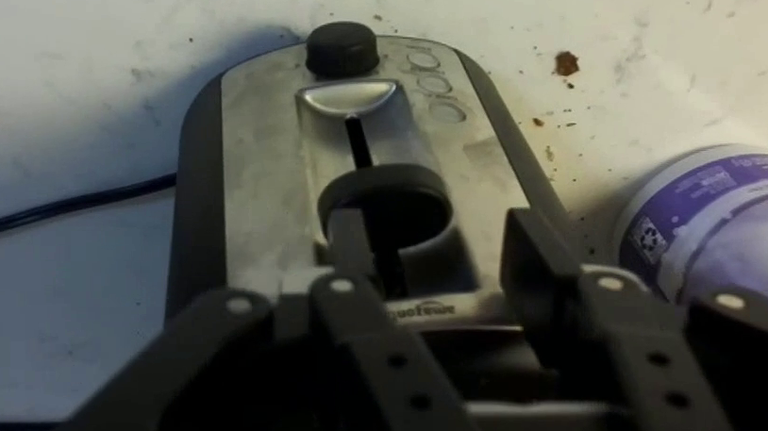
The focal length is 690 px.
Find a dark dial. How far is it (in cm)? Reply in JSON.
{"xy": [341, 50], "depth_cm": 25.9}
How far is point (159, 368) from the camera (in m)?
0.10
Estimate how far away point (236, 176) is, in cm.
23.0
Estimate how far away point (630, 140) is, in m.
0.36
